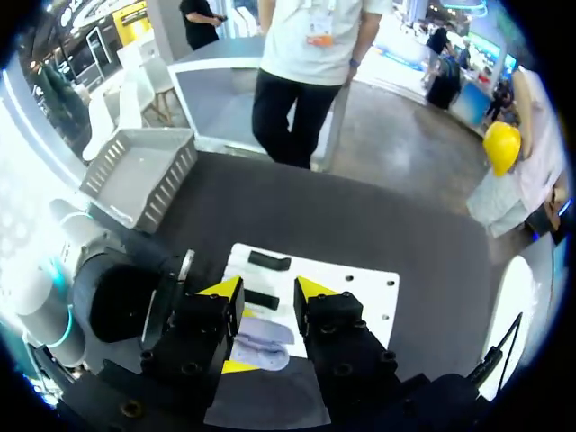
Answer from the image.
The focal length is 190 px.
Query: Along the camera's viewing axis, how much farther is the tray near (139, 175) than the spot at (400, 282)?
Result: 14 centimetres
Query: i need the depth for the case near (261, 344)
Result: 11 centimetres
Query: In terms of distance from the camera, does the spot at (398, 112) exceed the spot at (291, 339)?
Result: yep
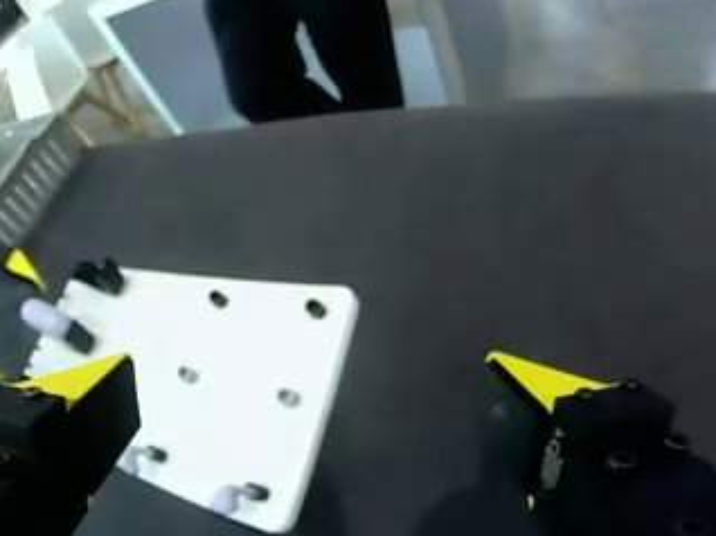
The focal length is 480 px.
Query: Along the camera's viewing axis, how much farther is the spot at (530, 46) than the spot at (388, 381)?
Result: 118 centimetres
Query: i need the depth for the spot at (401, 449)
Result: 25 centimetres
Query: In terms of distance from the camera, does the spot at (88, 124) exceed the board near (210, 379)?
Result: yep
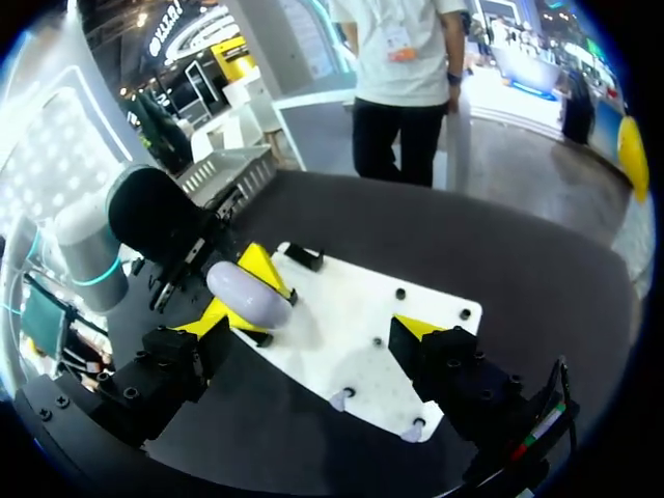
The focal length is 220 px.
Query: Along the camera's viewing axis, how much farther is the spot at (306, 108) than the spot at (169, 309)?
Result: 100 centimetres
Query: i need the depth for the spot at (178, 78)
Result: 305 centimetres
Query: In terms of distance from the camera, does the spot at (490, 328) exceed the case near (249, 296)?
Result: yep
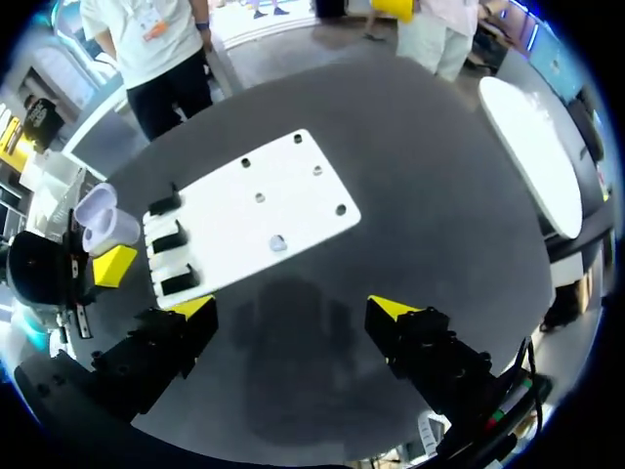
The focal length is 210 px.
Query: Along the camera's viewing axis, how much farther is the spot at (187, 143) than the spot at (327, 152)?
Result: 4 centimetres
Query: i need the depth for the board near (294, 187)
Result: 26 centimetres
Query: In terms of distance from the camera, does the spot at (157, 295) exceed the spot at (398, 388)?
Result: yep
